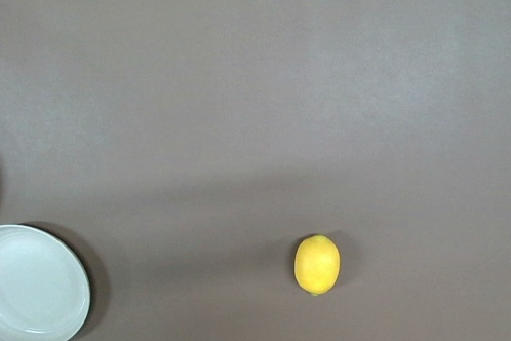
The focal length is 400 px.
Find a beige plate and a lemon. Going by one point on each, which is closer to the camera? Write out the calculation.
Beige plate: at (31, 286), depth ≈ 60.8 cm
Lemon: at (317, 265), depth ≈ 53.9 cm
Depths: 53.9 < 60.8
Closer to the camera: lemon
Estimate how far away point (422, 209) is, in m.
0.574
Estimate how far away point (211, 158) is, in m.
0.564
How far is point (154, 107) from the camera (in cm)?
55.0
